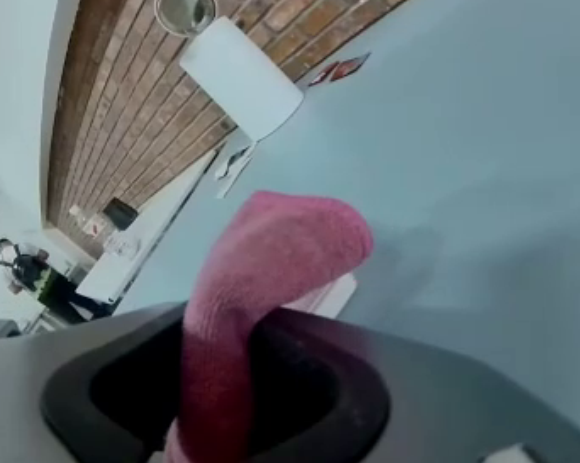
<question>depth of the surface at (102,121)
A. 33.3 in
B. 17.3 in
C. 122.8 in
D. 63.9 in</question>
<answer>A</answer>
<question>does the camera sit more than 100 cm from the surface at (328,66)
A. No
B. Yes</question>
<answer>A</answer>
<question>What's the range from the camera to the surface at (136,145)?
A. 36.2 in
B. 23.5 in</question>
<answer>A</answer>
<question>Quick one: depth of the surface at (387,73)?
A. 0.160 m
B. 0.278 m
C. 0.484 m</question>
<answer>B</answer>
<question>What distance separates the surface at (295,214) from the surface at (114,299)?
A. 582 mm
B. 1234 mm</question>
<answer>A</answer>
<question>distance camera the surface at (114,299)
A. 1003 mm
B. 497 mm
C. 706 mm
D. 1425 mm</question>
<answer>B</answer>
